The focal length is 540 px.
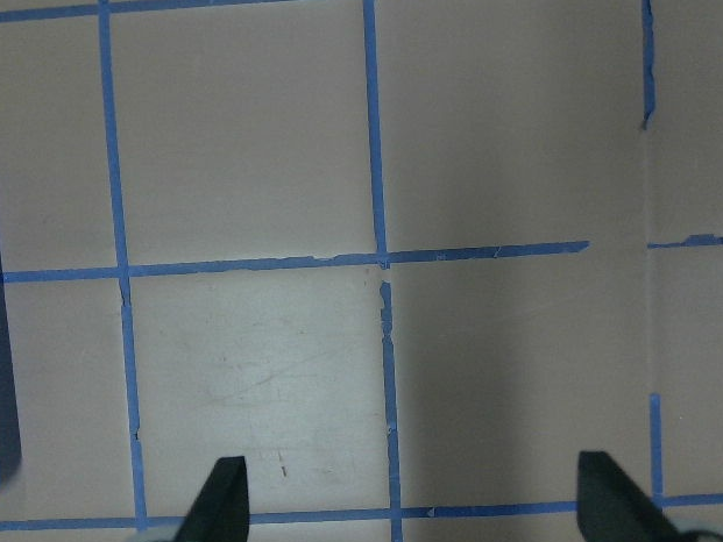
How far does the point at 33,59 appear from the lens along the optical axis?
0.49 metres

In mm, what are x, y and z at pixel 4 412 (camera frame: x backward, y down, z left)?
(-513, 134, 339)

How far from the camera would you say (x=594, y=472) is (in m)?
0.13

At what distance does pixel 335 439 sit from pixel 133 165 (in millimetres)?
314

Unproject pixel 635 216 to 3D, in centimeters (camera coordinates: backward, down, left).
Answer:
(-48.1, -4.8, -24.5)

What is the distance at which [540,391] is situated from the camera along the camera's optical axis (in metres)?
0.49

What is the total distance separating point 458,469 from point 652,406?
0.19 meters

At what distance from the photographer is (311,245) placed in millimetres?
494

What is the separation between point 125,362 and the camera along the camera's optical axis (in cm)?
50.7

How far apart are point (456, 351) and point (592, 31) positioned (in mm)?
308

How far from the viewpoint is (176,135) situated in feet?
1.62

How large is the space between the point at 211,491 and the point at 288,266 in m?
0.38

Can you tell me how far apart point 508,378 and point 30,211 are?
0.47 meters

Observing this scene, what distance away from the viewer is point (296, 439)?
19.85 inches

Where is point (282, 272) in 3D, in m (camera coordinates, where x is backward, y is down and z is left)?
(-0.496, 0.002, 0.073)

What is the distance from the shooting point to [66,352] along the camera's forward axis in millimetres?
508

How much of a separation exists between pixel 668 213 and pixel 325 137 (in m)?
0.32

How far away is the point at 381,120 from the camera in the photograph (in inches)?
19.11
